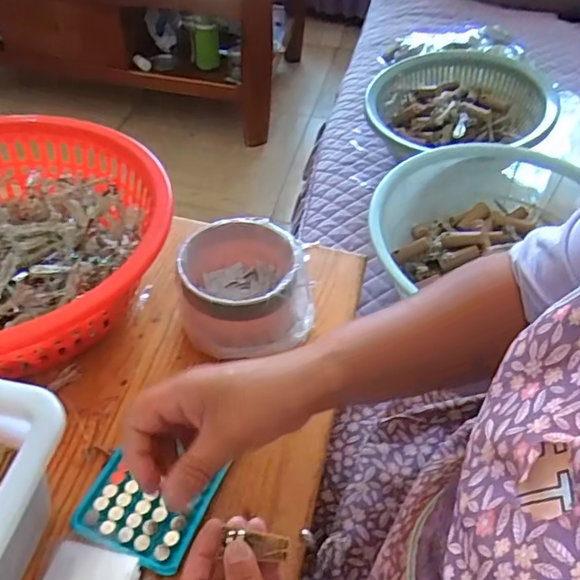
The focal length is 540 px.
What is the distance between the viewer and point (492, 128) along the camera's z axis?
86.2 centimetres

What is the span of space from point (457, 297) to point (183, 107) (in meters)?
1.48

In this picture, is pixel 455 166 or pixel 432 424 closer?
pixel 432 424

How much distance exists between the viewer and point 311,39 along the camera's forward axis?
80.06 inches

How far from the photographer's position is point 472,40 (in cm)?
98.4

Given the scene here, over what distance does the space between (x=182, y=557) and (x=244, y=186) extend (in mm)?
1334

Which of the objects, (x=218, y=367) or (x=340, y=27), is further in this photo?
(x=340, y=27)

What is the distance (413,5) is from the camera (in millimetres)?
1389

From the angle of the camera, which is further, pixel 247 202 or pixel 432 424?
pixel 247 202

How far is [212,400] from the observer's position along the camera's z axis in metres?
0.33

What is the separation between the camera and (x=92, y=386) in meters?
0.51

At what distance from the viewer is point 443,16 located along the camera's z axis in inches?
51.23

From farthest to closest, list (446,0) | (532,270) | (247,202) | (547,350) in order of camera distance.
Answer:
(247,202) → (446,0) → (532,270) → (547,350)

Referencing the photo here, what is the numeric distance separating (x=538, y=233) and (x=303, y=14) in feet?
6.05

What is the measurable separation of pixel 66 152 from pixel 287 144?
1.23m

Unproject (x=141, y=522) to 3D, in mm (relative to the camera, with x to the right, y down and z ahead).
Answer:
(-117, 183, 422)

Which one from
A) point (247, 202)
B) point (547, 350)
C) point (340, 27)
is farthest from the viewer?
point (340, 27)

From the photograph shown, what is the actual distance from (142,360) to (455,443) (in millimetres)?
303

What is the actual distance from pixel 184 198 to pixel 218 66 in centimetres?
47.7

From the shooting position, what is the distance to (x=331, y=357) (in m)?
0.35

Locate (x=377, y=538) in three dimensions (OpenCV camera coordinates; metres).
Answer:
(0.074, 0.212, 0.459)

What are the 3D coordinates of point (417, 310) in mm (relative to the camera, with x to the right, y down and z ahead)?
(96, 15, 403)

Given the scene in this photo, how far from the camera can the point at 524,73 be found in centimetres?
91.0
